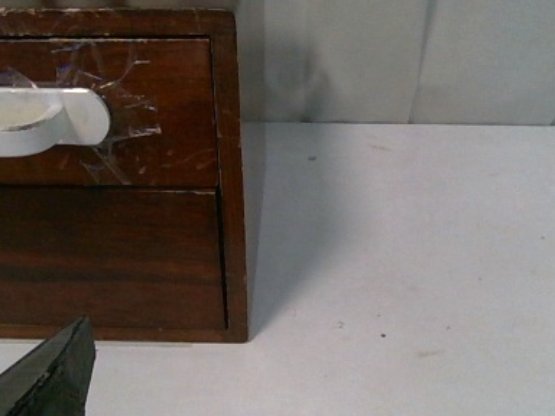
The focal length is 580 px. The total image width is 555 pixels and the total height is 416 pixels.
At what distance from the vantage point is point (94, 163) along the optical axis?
0.980 feet

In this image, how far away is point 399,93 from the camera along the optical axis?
0.638 m

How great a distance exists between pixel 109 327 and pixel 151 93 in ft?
0.536

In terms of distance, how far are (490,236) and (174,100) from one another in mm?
314

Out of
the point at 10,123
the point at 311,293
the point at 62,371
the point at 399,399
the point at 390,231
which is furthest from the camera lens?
the point at 390,231

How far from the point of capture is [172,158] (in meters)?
0.295

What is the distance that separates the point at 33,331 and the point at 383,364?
22.4cm

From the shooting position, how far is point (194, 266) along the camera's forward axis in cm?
33.2

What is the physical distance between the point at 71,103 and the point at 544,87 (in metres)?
0.533

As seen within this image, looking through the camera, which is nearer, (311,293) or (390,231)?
(311,293)

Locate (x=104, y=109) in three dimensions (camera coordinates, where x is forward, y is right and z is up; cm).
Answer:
(27.8, -8.4, 4.8)

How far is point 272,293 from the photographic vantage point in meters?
0.416

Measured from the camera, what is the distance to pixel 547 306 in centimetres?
40.6

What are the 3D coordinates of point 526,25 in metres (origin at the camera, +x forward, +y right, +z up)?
(0.589, 0.256, 0.188)

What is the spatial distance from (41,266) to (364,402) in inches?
8.09

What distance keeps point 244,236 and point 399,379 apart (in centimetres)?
13.1

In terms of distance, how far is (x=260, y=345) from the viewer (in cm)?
37.1

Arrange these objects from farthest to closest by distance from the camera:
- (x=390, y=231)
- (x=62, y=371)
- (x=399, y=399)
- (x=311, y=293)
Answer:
(x=390, y=231) > (x=311, y=293) > (x=399, y=399) > (x=62, y=371)

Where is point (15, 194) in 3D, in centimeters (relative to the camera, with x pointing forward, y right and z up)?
(31.0, -14.3, 0.7)

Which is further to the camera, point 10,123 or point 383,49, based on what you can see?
point 383,49

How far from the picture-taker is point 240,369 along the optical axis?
13.96 inches

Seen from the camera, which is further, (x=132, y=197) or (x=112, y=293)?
(x=112, y=293)

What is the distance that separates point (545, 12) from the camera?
1.904ft
